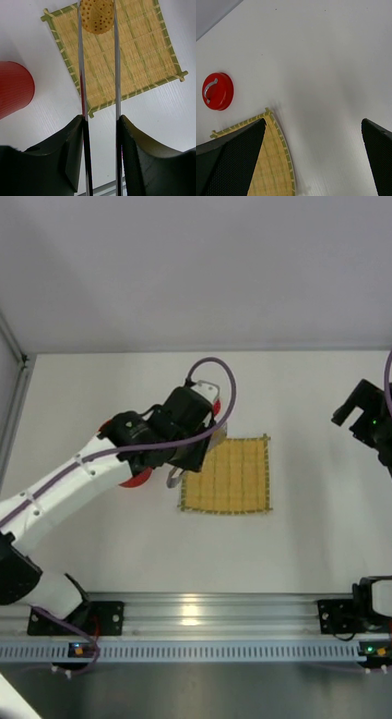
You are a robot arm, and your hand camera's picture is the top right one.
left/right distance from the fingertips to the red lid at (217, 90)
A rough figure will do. Left 264 mm
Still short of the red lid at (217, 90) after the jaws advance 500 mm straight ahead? No
